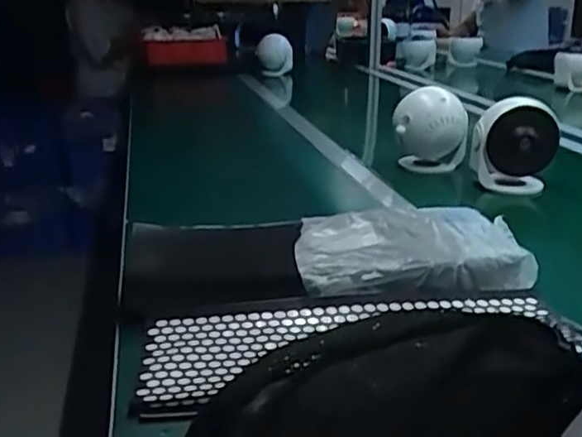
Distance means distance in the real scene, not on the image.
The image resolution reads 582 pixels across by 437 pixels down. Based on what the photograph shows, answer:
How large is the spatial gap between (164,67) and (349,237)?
155.8 cm

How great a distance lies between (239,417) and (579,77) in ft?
5.590

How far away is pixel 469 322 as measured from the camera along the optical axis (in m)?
0.396

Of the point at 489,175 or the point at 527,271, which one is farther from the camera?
the point at 489,175

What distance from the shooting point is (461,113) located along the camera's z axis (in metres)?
1.053

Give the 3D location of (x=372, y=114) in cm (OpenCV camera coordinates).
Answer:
(27.1, -34.6, 219.0)

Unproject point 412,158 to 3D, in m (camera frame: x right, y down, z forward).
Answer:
(0.199, -0.098, 1.080)

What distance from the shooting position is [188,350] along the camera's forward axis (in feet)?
1.731

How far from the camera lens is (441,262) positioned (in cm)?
59.8

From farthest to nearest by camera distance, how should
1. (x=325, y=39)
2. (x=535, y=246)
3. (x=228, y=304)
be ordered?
(x=325, y=39), (x=535, y=246), (x=228, y=304)

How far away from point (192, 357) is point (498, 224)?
325mm

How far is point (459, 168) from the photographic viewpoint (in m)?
1.067

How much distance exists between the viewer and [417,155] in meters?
1.079

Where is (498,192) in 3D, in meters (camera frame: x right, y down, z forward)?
(0.299, -0.038, 0.952)

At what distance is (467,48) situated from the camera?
7.069 feet

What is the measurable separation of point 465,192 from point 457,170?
41 mm

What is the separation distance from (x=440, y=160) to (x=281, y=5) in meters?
1.957

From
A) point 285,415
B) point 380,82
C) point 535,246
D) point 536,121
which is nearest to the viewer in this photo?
point 285,415

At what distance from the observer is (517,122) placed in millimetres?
936

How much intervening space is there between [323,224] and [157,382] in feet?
0.845

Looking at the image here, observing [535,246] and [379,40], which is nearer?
[535,246]

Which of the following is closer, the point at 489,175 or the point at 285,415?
the point at 285,415

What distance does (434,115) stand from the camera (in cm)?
100.4
